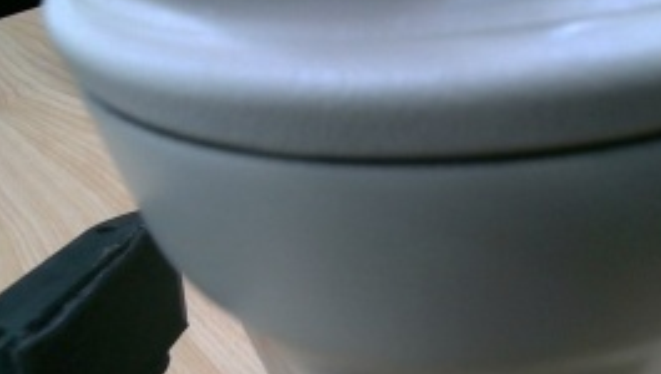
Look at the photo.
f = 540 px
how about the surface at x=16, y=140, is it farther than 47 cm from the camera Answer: no
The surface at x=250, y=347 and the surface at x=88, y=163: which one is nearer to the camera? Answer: the surface at x=250, y=347
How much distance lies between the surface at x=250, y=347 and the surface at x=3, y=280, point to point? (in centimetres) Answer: 11.6 cm
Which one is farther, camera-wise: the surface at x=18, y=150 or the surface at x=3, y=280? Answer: the surface at x=18, y=150
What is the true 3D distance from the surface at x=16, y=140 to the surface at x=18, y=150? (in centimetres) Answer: 1.5 cm
